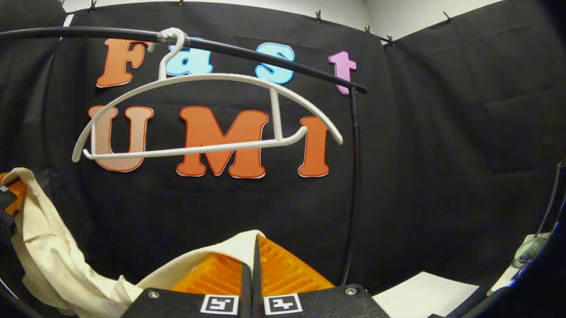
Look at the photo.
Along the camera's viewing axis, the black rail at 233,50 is 30.4 centimeters out.
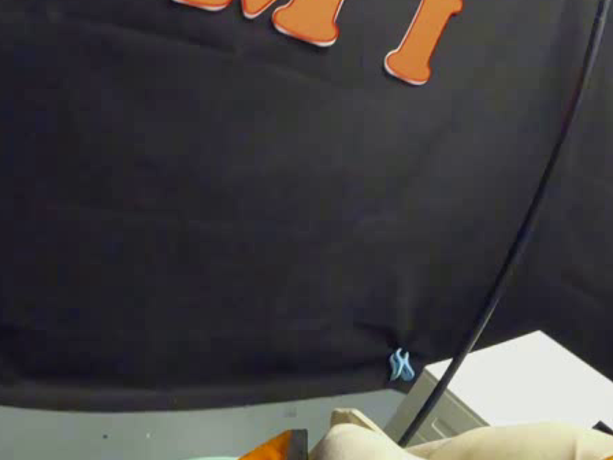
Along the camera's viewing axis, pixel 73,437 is 81.1 centimeters out.
